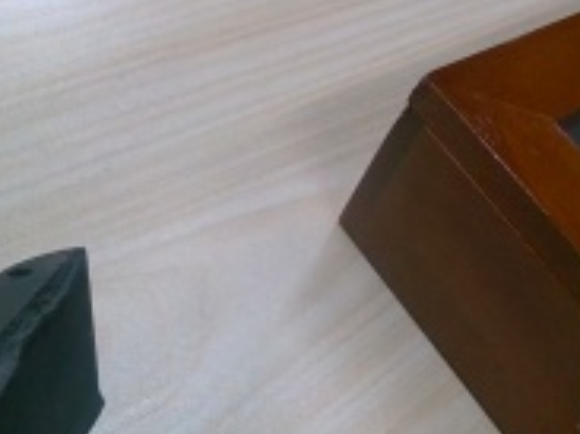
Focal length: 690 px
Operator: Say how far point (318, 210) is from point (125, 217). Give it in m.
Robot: approximately 0.056 metres
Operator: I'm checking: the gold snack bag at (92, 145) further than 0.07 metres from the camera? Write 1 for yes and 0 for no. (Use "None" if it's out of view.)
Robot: None
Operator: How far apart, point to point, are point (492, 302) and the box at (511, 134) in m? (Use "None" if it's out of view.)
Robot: approximately 0.041 metres
